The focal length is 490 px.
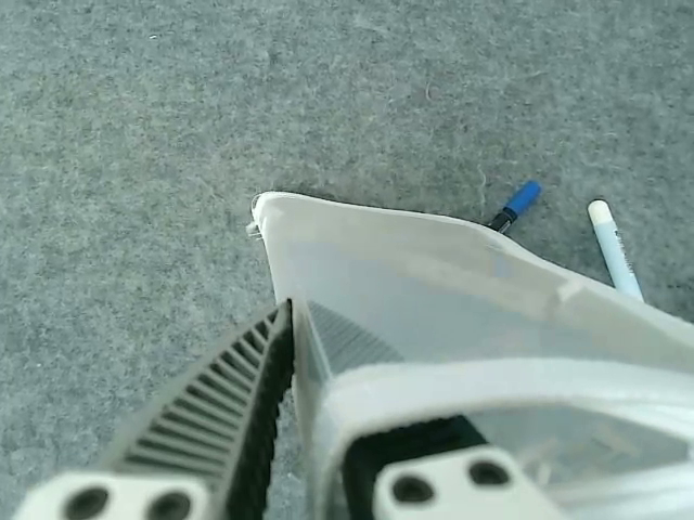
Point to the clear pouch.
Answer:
[455,294]

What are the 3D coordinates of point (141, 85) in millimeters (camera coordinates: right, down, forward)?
(-124, -109, 297)

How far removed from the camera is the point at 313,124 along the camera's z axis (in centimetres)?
29.5

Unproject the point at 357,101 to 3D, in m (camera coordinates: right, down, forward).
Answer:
(0.006, -0.100, 0.299)

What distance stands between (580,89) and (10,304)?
35.7cm

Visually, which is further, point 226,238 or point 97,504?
point 226,238

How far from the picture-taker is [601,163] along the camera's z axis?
0.295 metres

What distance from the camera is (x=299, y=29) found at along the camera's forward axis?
1.007 feet

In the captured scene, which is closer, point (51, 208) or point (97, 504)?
point (97, 504)

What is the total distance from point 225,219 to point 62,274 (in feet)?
0.310

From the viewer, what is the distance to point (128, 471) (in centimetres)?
8.0

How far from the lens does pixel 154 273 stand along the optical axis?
27.6cm

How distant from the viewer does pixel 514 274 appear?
0.875 ft

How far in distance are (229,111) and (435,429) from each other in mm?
255

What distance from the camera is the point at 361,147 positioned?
29.3cm

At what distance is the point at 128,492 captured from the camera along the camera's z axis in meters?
0.072

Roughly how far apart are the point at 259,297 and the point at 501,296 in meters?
0.132

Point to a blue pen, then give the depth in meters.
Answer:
(521,197), 0.287 meters
